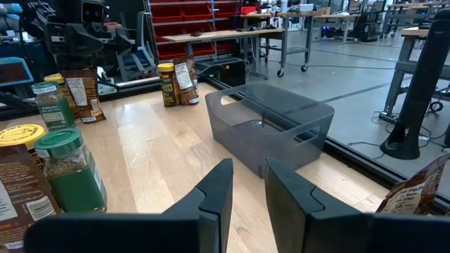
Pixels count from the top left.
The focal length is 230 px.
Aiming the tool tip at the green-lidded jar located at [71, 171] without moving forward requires 18.1 centimetres to the left and 7.6 centimetres down.
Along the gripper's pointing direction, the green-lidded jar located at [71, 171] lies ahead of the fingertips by 12.0 centimetres.
